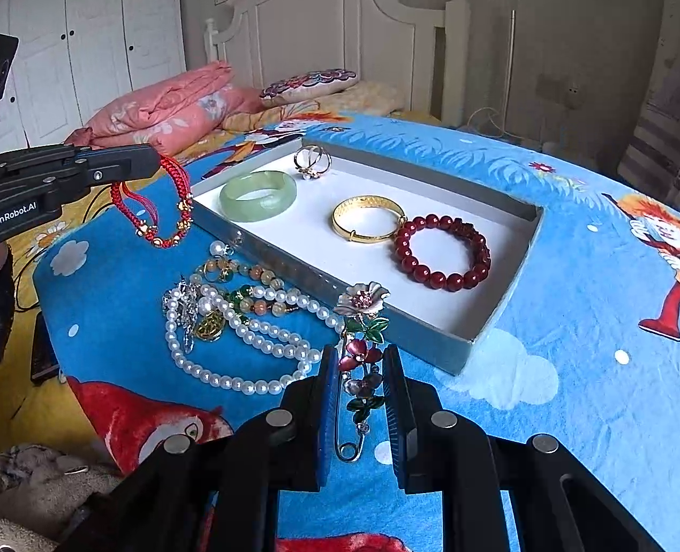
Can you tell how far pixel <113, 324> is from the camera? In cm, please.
21.1
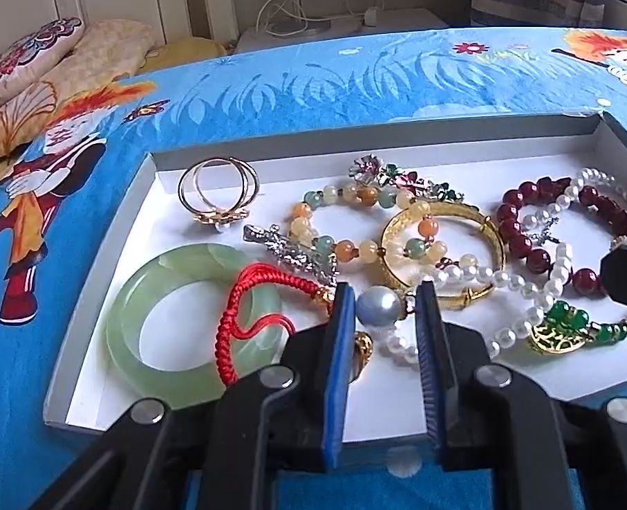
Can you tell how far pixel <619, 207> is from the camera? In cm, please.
18.2
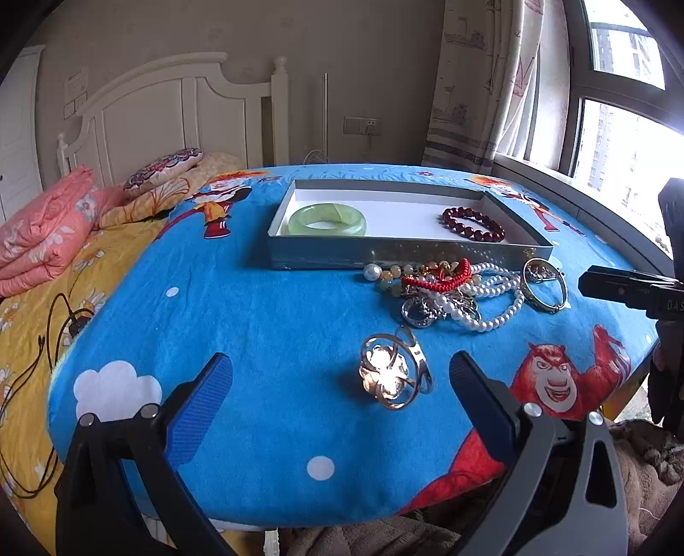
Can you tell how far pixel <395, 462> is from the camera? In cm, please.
10.3
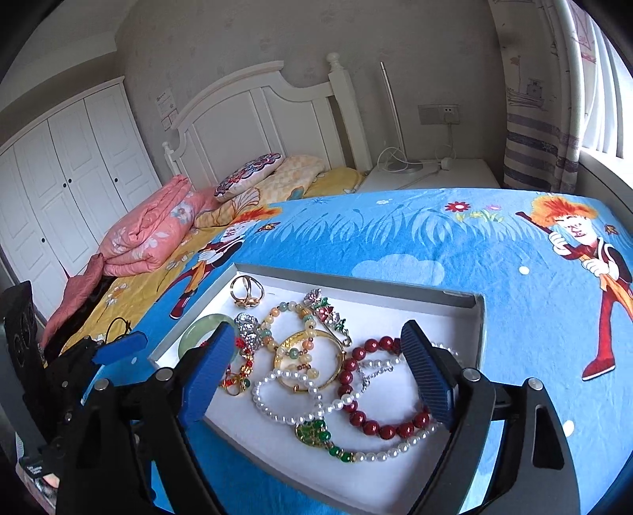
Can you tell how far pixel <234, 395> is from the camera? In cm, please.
18.7
